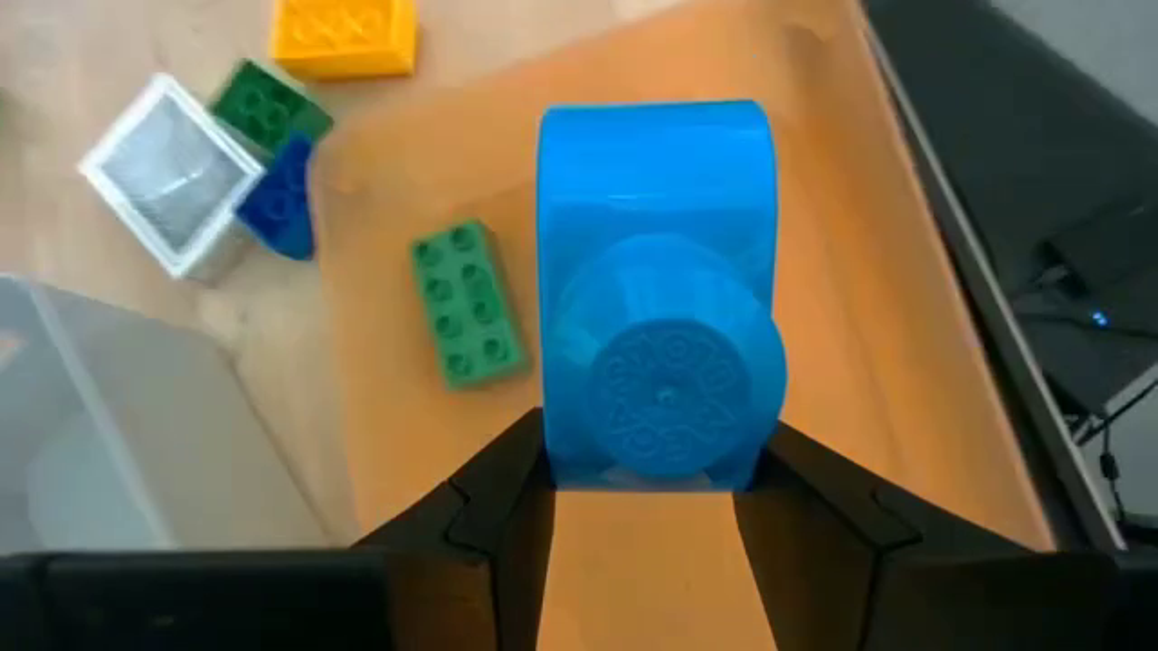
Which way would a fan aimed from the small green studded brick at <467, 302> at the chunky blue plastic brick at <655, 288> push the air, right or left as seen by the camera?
right

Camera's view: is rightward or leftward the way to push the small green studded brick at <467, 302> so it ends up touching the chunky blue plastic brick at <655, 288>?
rightward

